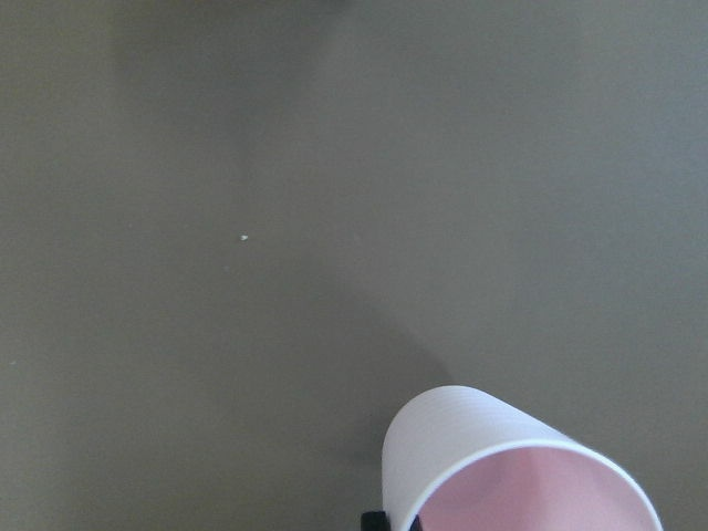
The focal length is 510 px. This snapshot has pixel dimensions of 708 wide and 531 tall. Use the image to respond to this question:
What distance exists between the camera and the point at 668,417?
23.4cm

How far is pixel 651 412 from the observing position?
234mm

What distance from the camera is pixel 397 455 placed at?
7.61 inches

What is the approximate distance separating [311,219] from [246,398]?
3.21 inches

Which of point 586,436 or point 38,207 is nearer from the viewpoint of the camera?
point 38,207

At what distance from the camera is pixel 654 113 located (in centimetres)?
22.4

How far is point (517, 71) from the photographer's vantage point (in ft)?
0.717

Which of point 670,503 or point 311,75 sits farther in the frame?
point 670,503

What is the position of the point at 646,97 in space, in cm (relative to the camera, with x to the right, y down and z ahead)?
(12.7, -7.4, 22.3)

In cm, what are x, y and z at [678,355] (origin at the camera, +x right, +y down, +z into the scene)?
(14.7, 4.0, 23.3)

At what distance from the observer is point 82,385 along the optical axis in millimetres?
216

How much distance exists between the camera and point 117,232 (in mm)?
212

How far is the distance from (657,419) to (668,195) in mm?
102

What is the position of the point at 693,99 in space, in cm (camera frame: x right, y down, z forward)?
(14.9, -7.4, 22.5)

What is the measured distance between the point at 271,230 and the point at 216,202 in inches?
1.00

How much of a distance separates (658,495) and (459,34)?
226mm

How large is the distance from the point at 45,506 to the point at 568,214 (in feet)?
0.844

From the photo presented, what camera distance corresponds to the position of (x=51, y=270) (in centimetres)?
21.2

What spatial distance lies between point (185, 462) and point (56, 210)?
0.118m

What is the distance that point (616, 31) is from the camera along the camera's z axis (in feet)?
0.722

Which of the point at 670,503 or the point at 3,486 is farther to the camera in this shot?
the point at 670,503
